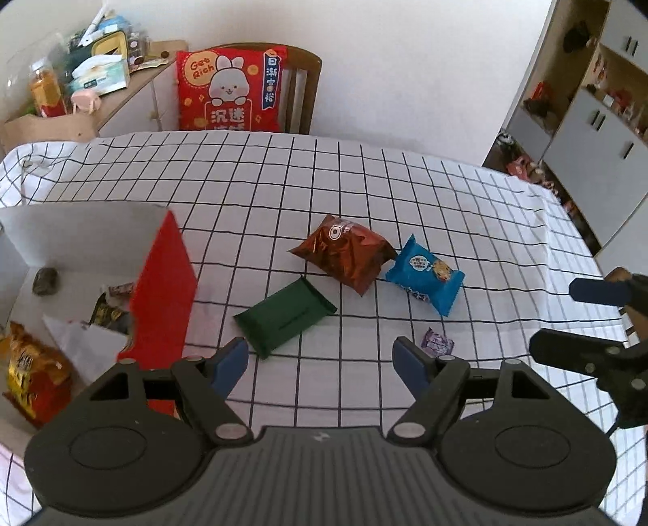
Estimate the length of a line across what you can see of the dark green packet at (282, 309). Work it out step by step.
True size ≈ 4.7 cm
Endpoints: (272, 294), (298, 334)
Size in the image = √((298 − 272)² + (334 − 294)²) = 48 px
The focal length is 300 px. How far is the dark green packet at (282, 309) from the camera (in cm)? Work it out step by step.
Depth = focal length × true size / size in the image = 300 × 4.7 / 48 = 29.4 cm
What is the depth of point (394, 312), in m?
0.312
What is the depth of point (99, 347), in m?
0.205
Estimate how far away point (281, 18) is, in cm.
73.3
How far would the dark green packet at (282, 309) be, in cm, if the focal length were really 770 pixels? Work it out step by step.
Depth = focal length × true size / size in the image = 770 × 4.7 / 48 = 75.4 cm
